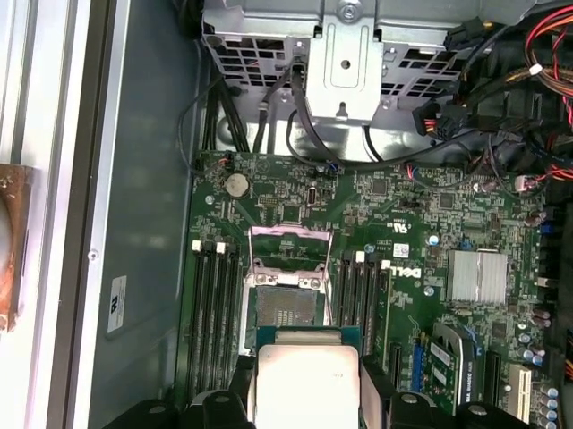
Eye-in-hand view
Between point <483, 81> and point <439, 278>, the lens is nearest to point <483, 81>.
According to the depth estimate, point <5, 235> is 12.6 inches from the camera.
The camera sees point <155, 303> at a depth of 10.1 inches.
